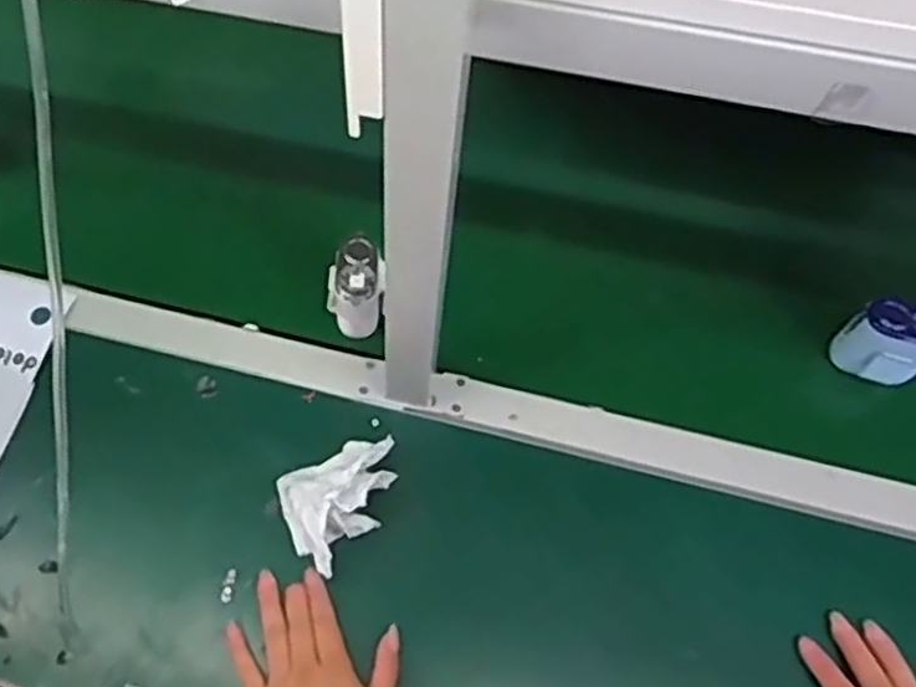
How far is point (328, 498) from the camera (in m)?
0.67
